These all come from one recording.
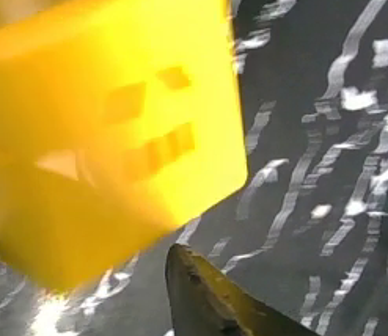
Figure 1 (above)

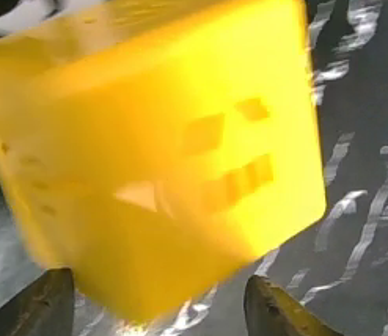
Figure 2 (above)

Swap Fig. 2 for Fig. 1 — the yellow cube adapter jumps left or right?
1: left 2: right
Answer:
1
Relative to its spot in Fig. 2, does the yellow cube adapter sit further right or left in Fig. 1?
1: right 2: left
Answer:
2
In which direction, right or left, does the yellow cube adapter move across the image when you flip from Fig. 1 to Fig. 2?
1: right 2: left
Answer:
1
